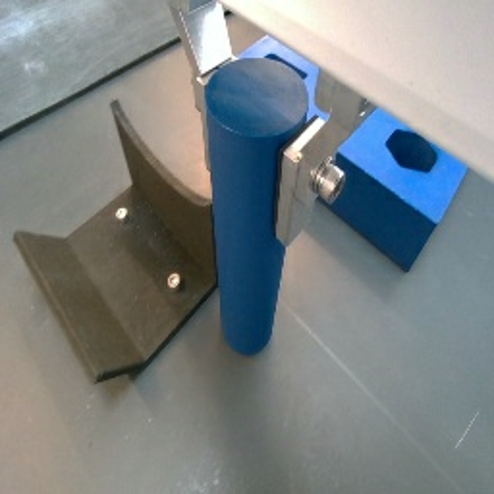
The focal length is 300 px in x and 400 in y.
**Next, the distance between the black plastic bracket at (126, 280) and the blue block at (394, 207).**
22.0cm

